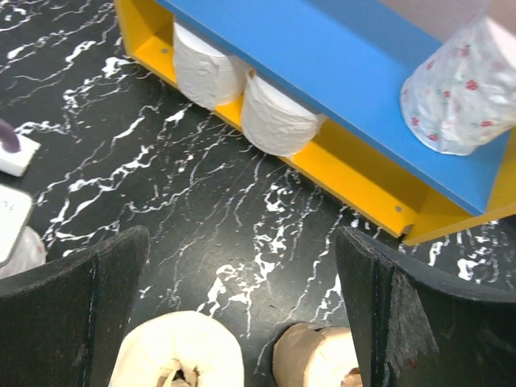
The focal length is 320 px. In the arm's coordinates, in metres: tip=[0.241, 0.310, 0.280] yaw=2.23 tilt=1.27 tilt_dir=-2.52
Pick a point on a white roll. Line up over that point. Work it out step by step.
White roll: at (278, 125)
Spot straight below the gripper: (217, 289)
Gap right in the picture ≈ 0.063 m
Gap up in the picture ≈ 0.186 m
Picture right, in the arm's axes = (cos(yaw), sin(yaw)) = (cos(2.23), sin(2.23)) = (-0.612, 0.790)
Picture up, in the arm's axes = (-sin(yaw), cos(yaw)) = (-0.790, -0.612)
Move = gap right × picture right + gap up × picture up = 0.063 × (-0.612, 0.790) + 0.186 × (-0.790, -0.612) = (-0.185, -0.064) m
New position = tip + move = (0.241, 0.310) + (-0.185, -0.064) = (0.056, 0.246) m
Distance to move = √((-0.185)² + (-0.064)²) = 0.196 m
Lined up to begin with (within 0.02 m)? 0.196 ≥ 0.02, so no
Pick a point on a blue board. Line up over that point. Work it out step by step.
Blue board: at (344, 56)
Spot straight below the gripper: (217, 289)
Gap right in the picture ≈ 0.130 m
Gap up in the picture ≈ 0.248 m
Picture right, in the arm's axes = (cos(yaw), sin(yaw)) = (cos(2.23), sin(2.23)) = (-0.612, 0.790)
Picture up, in the arm's axes = (-sin(yaw), cos(yaw)) = (-0.790, -0.612)
Move = gap right × picture right + gap up × picture up = 0.130 × (-0.612, 0.790) + 0.248 × (-0.790, -0.612) = (-0.275, -0.049) m
New position = tip + move = (0.241, 0.310) + (-0.275, -0.049) = (-0.034, 0.261) m
Distance to move = √((-0.275)² + (-0.049)²) = 0.279 m
Lined up to begin with (within 0.02 m)? 0.279 ≥ 0.02, so no
